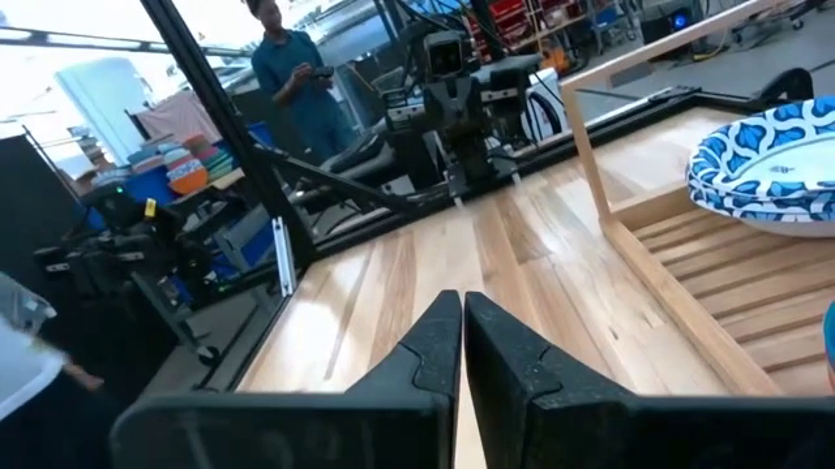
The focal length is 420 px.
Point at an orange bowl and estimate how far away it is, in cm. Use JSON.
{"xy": [192, 177], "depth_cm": 248.0}
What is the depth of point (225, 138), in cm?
73.8
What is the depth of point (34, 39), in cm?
329.6
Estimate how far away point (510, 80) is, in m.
0.568
